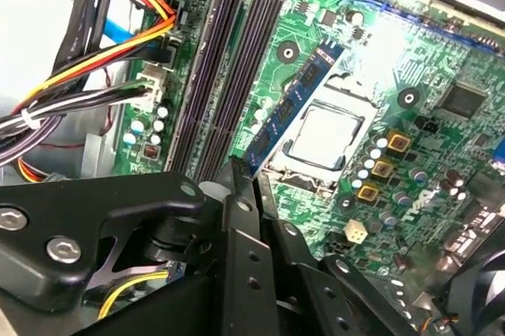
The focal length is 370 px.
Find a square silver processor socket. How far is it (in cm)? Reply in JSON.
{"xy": [324, 132], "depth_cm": 21.8}
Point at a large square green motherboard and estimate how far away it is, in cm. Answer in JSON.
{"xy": [422, 72], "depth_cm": 20.3}
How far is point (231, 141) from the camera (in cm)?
22.6
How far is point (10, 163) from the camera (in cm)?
20.9
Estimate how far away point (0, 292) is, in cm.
7.3
